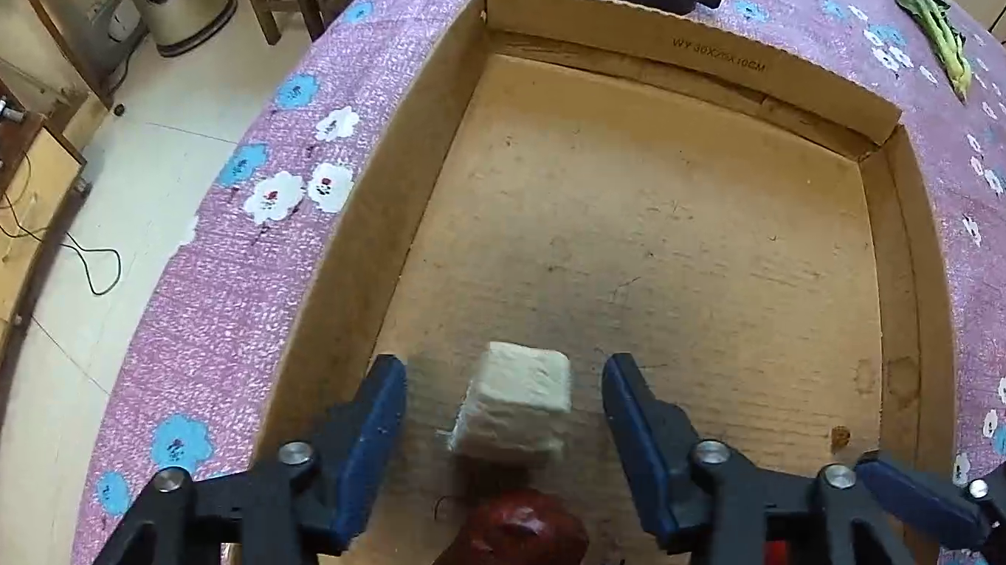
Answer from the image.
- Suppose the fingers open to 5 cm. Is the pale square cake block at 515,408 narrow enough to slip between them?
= yes
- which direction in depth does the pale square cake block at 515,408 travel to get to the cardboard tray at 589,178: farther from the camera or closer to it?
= farther
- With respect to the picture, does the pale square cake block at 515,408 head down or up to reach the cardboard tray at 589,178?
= up
